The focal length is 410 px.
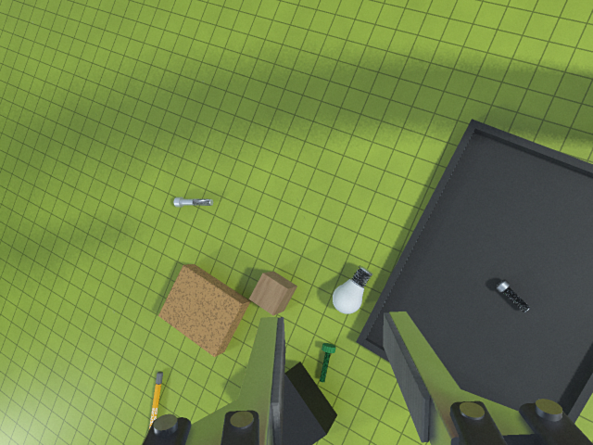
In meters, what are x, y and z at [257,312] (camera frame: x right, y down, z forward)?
(-0.045, 0.103, 0.461)

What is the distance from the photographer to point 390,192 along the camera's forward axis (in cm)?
42.3

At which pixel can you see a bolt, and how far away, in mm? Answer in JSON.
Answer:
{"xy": [511, 295], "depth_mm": 371}

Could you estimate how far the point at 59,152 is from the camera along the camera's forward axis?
22.32 inches

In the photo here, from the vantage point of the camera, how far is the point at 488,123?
1.302 feet

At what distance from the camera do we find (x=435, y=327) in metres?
0.399

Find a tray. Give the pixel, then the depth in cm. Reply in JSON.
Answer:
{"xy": [487, 241], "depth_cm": 38.8}

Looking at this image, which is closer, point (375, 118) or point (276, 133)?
point (375, 118)

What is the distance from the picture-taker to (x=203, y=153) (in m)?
0.495

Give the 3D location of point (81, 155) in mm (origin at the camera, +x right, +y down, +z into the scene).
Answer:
(-294, -92, 555)

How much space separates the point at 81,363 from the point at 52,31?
46.9cm

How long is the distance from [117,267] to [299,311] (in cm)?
25.2

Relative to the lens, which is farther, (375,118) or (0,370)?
(0,370)

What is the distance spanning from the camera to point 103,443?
0.516 m

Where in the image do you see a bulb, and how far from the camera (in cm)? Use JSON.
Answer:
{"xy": [351, 292], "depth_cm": 40.3}

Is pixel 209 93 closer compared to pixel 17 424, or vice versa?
pixel 209 93

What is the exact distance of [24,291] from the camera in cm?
57.3

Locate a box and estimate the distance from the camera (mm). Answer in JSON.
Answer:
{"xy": [204, 309], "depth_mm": 455}

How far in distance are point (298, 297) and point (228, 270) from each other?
91mm

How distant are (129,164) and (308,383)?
1.150 feet

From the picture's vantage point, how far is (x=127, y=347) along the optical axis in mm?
513

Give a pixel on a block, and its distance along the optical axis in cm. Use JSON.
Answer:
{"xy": [272, 292], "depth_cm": 42.2}
